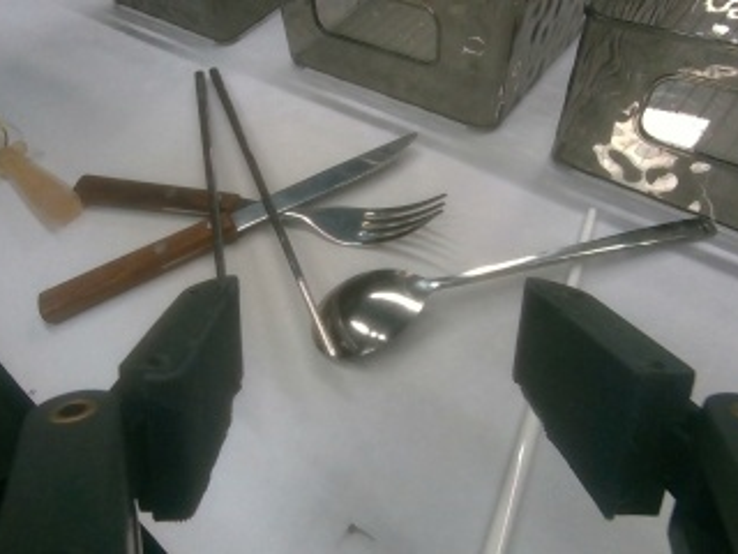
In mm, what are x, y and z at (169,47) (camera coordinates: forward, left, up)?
(360, 148, 170)

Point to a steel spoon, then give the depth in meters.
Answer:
(388, 305), 0.209 meters

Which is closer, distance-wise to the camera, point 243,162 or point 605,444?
point 605,444

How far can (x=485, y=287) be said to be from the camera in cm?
22.2

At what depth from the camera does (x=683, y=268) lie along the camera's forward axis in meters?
0.220

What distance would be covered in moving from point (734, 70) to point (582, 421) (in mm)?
168

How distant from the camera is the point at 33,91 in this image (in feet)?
1.121

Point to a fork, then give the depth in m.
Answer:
(365, 218), 0.246 m

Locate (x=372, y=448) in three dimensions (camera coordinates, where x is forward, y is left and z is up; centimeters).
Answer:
(18.4, -0.1, -6.3)

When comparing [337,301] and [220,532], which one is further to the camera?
[337,301]

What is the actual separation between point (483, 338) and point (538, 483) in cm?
5.8

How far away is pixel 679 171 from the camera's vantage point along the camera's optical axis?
0.731ft

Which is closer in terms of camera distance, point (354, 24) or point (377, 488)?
point (377, 488)

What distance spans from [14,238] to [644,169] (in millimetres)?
318

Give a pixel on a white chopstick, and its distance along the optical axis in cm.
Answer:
(526, 460), 17.9 cm

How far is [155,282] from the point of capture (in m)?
0.235

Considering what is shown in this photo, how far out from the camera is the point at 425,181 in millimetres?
262

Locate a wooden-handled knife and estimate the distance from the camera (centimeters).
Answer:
(192, 248), 23.4 centimeters

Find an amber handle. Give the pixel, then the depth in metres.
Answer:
(19, 167), 0.282 metres

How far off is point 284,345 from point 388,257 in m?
0.063

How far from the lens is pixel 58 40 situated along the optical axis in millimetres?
381

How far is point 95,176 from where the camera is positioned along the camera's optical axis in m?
0.267
